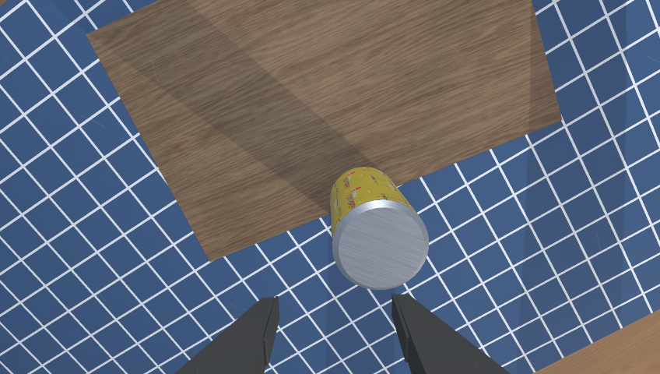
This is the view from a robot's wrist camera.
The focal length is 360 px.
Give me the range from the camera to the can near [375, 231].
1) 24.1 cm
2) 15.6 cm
1
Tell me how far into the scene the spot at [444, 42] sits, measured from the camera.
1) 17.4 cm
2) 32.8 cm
2
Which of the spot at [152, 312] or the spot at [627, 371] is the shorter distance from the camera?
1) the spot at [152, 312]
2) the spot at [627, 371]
1
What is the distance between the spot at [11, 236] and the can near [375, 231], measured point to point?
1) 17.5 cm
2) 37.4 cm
2
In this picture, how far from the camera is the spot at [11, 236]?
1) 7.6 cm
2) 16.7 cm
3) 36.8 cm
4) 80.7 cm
3
